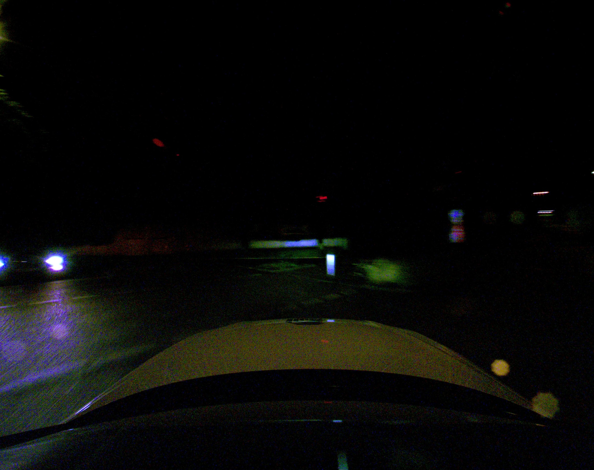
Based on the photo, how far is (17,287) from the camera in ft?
23.7

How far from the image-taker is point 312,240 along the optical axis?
27604 mm

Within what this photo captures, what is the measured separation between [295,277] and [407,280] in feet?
12.3

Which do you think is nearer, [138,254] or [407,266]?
[407,266]

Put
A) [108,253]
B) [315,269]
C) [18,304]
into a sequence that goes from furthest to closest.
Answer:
[108,253], [315,269], [18,304]

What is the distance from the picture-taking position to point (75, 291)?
6.62 meters

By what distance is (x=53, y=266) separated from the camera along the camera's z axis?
804cm

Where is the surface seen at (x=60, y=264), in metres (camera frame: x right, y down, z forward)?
(-8.91, 1.14, 8.23)

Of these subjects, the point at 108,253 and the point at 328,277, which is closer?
the point at 328,277

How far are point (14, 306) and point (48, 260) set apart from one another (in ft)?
12.3

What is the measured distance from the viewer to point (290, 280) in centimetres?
773

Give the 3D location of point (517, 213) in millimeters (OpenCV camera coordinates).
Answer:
(31444, -2892, 32303)

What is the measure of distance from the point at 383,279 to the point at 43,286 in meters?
10.9

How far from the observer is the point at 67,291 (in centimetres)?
662

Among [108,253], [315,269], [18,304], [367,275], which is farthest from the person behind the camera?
[108,253]

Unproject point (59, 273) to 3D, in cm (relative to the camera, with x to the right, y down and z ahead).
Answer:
(-885, 143, 816)

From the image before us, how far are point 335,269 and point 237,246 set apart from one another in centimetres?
1932

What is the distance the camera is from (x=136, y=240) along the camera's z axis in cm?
2673

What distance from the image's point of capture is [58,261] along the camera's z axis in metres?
8.41

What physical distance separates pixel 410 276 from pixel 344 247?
82.4 feet

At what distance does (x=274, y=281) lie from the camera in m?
7.64

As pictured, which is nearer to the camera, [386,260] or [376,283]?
[376,283]

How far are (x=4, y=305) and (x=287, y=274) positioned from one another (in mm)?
7379
